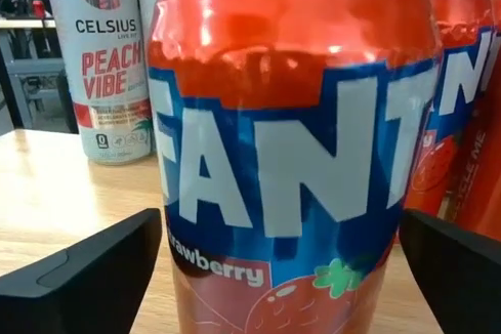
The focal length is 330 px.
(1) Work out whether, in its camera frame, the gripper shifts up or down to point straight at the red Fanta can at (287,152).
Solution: up
